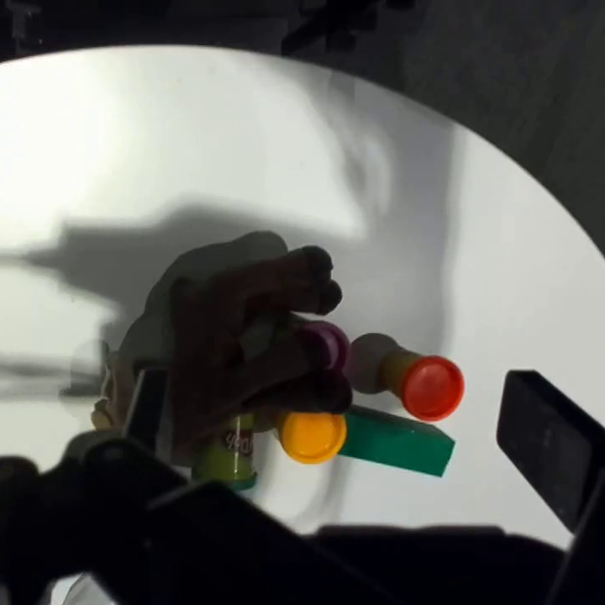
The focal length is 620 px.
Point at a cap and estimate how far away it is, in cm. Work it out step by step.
Position in the image: (310, 431)
Opposite edges: (279, 438), (345, 438)
Apparent size = 345 − 279 = 66 px
Actual size ≈ 5.1 cm
Depth = focal length × actual size / apparent size = 620 × 5.1 / 66 = 47.9 cm
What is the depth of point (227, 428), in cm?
45.4
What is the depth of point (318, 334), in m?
0.43
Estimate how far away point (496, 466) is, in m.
0.56
